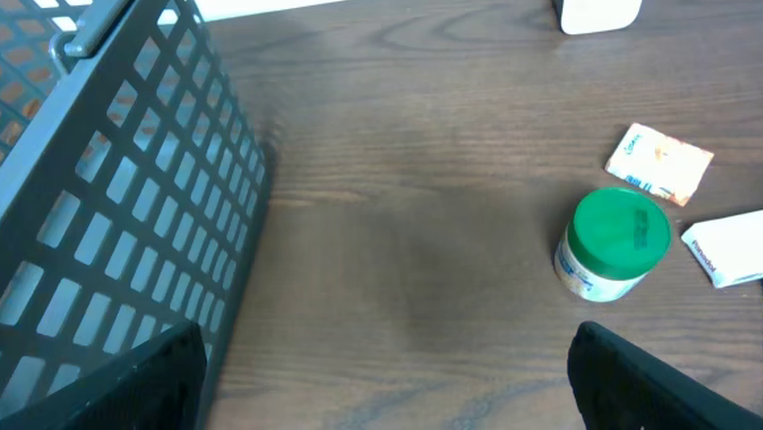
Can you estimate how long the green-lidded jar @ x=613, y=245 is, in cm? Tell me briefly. It's about 9.6cm long.
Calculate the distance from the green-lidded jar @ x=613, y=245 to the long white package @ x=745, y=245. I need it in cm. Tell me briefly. I get 13.6cm.
